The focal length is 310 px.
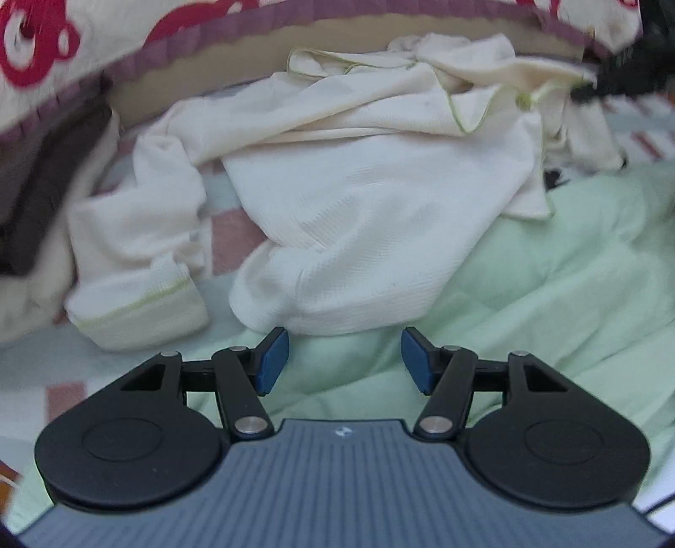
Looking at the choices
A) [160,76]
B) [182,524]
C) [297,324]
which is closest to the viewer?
[182,524]

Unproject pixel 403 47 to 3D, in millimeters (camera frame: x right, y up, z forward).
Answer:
(100, 381, 411)

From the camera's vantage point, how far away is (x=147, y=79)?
0.35m

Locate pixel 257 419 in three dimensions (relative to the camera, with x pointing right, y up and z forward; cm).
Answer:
(-2.0, -3.2, 6.5)

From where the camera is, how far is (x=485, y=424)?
0.06 meters

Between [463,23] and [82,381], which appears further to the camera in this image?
[463,23]

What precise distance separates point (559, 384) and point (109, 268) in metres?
0.31

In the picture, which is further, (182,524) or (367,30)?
(367,30)

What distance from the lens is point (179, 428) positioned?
57 mm

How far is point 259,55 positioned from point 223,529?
1.741ft

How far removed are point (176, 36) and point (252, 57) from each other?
13.0 cm

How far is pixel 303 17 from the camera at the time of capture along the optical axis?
0.35 meters

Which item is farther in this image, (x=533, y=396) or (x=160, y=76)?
(x=160, y=76)

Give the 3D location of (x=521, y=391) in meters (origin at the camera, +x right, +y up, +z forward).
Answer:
(0.048, -0.031, 0.072)

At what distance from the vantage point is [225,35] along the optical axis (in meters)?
0.34

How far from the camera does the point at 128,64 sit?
31.1 cm

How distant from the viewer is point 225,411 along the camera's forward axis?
0.07 m

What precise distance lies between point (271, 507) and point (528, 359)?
0.292 feet

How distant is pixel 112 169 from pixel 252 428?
0.46 m

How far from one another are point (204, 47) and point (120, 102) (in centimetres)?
16.4

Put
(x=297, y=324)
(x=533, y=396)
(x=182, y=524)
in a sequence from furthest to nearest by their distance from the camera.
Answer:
(x=297, y=324) > (x=533, y=396) > (x=182, y=524)

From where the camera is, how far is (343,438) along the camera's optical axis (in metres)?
0.06

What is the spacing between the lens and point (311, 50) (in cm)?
36.1
